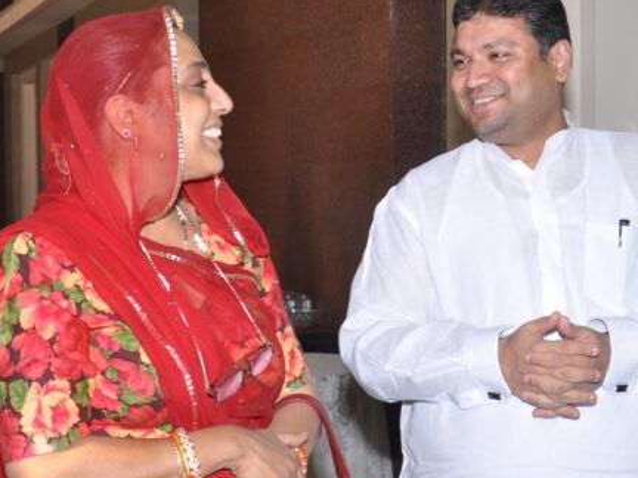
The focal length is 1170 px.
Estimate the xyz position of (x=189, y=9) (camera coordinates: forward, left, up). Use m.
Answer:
(8.77, 0.96, 1.71)

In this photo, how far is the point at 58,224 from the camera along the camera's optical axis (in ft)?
5.91

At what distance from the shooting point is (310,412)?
2066mm

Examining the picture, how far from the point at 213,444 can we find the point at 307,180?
172 inches

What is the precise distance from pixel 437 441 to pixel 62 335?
816mm

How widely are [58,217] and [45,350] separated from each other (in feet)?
0.78

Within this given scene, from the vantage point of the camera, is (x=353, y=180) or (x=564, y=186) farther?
(x=353, y=180)

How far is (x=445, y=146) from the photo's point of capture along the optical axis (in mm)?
5225

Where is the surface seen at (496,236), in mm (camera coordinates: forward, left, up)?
(2232, -342, 4)

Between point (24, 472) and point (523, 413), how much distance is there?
903 millimetres

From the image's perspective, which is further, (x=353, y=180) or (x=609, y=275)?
(x=353, y=180)

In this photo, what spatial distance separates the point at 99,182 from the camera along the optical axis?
1840 mm

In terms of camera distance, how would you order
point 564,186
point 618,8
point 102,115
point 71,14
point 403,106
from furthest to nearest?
point 71,14
point 403,106
point 618,8
point 564,186
point 102,115

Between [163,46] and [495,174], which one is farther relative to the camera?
[495,174]

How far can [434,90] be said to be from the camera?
17.1 feet

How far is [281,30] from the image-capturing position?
6.39 m

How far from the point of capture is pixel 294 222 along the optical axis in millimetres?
6307

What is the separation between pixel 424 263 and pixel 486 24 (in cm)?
48

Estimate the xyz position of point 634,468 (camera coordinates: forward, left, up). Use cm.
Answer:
(208, -57, -41)

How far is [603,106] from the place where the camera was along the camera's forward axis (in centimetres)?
424

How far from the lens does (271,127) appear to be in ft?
21.5

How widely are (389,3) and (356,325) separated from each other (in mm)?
3153

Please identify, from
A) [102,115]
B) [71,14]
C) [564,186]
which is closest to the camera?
[102,115]
